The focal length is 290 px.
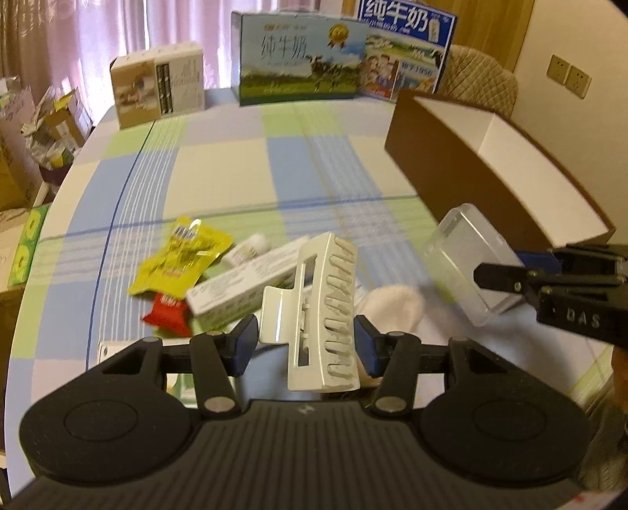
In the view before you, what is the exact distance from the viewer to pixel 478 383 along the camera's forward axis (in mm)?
61

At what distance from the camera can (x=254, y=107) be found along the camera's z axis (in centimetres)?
53.3

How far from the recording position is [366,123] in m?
0.535

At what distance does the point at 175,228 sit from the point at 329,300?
0.228 m

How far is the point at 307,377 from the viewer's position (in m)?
0.122

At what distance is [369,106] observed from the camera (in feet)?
1.976

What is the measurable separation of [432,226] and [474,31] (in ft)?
2.434

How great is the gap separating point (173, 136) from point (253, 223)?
26.0 centimetres

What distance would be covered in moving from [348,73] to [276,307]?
1.944ft

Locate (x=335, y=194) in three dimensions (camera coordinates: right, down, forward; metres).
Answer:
(0.038, -0.072, 0.378)

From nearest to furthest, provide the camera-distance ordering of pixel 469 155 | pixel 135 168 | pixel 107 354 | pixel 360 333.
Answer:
pixel 360 333, pixel 107 354, pixel 469 155, pixel 135 168

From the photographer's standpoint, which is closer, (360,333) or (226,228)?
(360,333)

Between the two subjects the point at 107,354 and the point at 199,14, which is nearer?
the point at 107,354

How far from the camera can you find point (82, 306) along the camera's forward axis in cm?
23.1

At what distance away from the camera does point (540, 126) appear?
0.682 m

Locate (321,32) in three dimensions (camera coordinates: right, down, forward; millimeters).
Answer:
(29, -426, 460)

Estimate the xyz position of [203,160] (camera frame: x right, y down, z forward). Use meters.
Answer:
(-0.153, -0.132, 0.402)

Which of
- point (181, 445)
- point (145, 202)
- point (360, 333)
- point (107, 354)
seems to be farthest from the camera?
point (145, 202)

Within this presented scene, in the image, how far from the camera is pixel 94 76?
38.52 inches

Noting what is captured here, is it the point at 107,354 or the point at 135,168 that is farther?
the point at 135,168

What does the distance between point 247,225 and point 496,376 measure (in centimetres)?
29.8

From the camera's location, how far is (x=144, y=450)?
40 millimetres

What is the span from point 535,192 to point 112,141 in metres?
0.767
